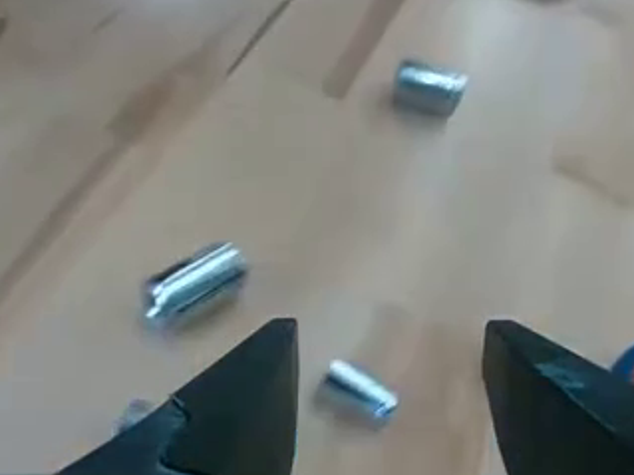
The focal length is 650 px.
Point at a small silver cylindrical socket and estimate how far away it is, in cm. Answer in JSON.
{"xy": [199, 283], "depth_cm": 18.4}
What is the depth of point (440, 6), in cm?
31.4
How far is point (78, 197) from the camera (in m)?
0.201
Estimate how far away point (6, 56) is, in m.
0.229
